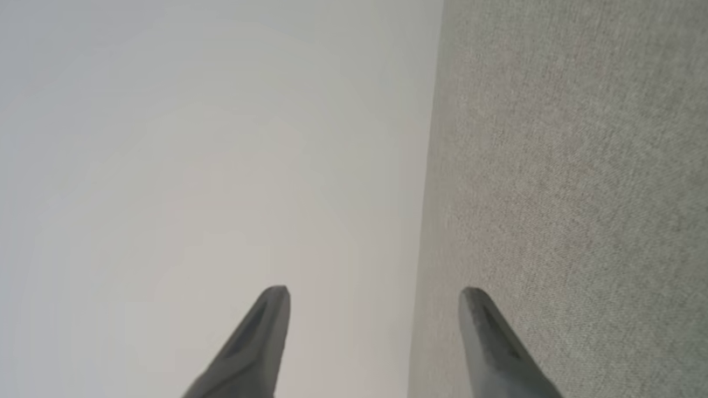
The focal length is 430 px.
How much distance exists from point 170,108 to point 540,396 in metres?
0.58

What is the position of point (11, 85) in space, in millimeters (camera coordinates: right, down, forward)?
(-409, -135, 529)

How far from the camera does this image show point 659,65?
12.3 centimetres

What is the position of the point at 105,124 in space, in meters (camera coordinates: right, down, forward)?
(-0.315, -0.094, 0.562)

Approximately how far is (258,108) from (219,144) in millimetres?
71

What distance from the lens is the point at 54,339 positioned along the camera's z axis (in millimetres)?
664

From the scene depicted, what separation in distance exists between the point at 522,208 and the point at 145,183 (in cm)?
53.6

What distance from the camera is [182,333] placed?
69.6cm

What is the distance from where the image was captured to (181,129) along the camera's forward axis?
22.72 inches

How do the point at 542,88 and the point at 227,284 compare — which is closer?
the point at 542,88

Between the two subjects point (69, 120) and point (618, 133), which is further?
point (69, 120)

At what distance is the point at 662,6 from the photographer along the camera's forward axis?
121 millimetres

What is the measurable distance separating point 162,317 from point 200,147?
288 millimetres

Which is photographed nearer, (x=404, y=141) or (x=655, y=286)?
(x=655, y=286)

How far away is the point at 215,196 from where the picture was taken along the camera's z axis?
2.021 ft

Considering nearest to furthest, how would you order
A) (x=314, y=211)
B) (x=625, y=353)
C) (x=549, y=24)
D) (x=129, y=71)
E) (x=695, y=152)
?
(x=695, y=152) < (x=625, y=353) < (x=549, y=24) < (x=129, y=71) < (x=314, y=211)

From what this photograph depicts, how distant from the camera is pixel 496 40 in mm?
229

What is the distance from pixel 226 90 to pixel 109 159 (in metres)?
0.18

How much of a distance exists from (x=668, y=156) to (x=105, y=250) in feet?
2.23

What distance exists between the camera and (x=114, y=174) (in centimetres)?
58.7

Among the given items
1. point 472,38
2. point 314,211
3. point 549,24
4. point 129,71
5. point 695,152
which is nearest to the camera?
point 695,152

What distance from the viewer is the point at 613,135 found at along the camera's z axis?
0.466ft

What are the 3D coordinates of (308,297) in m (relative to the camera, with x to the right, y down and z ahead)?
(-0.074, 0.162, 0.703)
